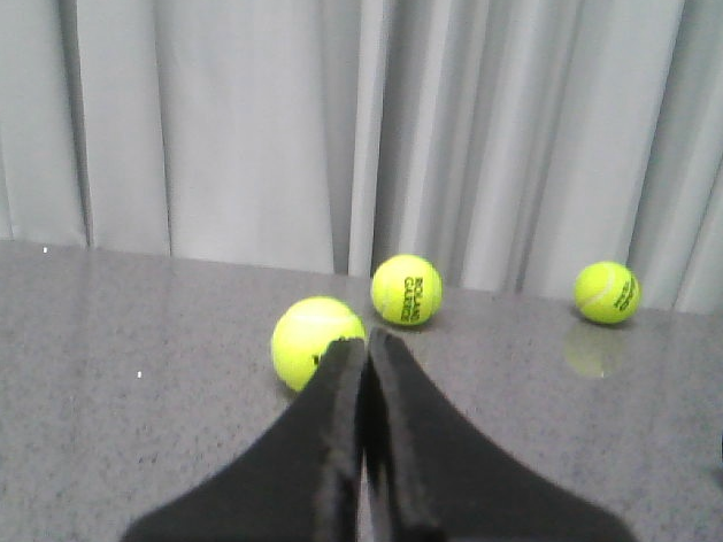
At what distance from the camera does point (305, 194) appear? 25.8 inches
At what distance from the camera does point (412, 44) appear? 24.5 inches
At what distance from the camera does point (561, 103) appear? 25.6 inches
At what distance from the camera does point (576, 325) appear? 23.9 inches
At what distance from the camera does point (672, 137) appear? 25.1 inches
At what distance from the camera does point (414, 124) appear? 25.5 inches
